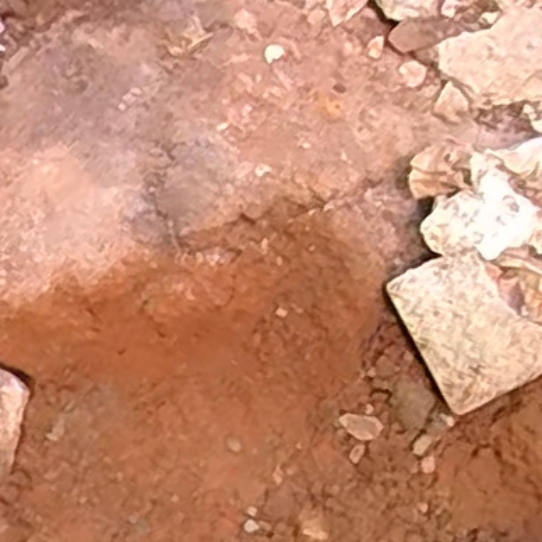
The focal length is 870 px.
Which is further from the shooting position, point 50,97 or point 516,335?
point 50,97

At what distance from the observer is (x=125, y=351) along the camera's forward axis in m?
0.647

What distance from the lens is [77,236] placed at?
0.623 metres

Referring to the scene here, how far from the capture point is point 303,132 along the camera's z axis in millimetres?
668

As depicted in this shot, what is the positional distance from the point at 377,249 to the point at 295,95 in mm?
140

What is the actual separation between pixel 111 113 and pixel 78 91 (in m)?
0.041

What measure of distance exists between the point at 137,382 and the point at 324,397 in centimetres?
14.3

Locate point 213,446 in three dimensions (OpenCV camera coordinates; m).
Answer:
(-0.045, 0.135, 0.680)

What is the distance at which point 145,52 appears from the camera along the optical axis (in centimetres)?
70.1

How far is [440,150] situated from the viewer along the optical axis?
618 millimetres

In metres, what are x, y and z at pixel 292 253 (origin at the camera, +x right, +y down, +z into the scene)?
(0.016, -0.013, 0.649)

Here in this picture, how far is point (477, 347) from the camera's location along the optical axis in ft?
1.968

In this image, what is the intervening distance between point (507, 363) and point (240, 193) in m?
0.220

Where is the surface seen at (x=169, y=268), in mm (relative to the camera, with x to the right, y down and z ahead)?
(-71, -2, 613)

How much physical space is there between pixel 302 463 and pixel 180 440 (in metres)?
0.095

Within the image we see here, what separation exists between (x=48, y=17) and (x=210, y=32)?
5.59 inches

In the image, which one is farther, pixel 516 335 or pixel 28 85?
pixel 28 85

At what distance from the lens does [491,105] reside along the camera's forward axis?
0.691 m

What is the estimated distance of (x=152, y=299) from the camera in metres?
0.622

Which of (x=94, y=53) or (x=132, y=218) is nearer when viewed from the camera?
(x=132, y=218)

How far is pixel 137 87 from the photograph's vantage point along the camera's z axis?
0.687 metres
